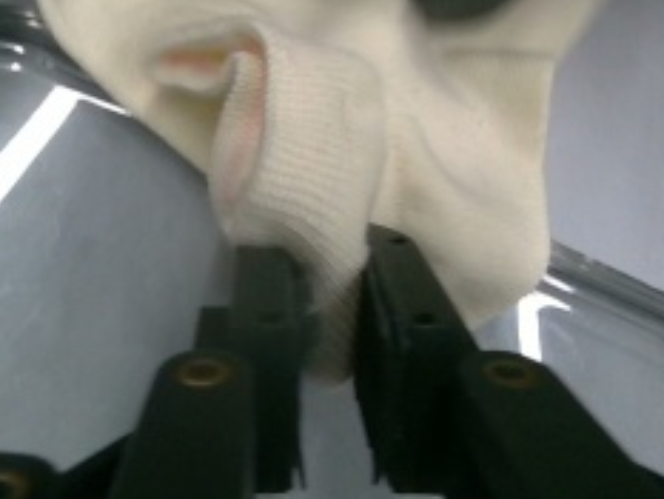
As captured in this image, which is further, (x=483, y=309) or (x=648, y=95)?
(x=648, y=95)

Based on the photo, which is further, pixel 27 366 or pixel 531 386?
pixel 27 366

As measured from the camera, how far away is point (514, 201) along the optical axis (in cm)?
10.6

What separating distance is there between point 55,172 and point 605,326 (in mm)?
121

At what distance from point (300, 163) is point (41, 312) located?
5.5cm

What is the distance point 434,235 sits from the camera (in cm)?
10.2

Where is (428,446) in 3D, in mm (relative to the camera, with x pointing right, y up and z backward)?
(11, -23, -74)

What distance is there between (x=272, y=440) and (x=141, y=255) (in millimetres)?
54

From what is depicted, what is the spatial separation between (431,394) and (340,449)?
48mm

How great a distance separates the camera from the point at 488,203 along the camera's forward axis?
104 mm

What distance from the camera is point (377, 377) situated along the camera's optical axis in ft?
0.260

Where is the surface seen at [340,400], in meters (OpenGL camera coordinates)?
(0.001, -0.027, -0.113)

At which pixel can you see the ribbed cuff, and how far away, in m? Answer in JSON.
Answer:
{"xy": [306, 198], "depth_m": 0.086}

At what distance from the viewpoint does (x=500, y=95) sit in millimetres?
122

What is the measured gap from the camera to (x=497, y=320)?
0.434 ft

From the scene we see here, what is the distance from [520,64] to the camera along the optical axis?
0.125 m

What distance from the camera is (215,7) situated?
0.342 ft

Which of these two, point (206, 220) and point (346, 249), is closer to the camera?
point (346, 249)
